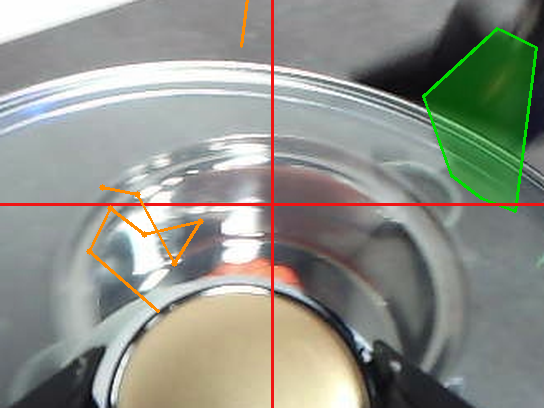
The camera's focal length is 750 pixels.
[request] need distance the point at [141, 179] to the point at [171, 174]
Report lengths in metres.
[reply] 0.008
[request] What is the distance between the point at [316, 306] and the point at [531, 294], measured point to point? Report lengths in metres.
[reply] 0.096
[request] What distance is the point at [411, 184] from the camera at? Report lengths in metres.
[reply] 0.206
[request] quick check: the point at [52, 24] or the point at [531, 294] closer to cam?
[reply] point at [531, 294]
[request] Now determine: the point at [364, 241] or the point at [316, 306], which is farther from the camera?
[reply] point at [364, 241]
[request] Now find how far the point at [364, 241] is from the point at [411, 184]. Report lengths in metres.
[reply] 0.021
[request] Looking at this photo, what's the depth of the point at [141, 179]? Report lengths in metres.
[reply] 0.198
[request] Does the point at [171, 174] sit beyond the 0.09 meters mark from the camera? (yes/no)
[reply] yes
